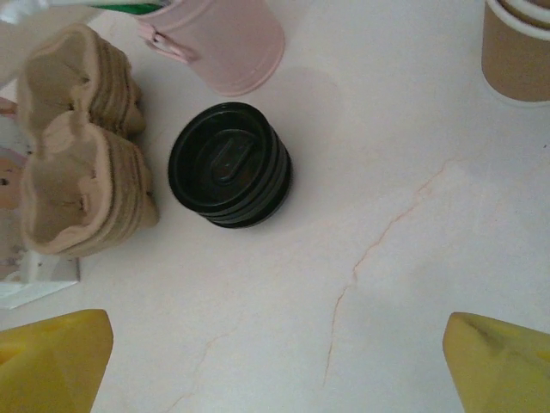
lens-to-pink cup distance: 27cm.
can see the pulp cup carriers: Yes.
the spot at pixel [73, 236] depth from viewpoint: 27cm.
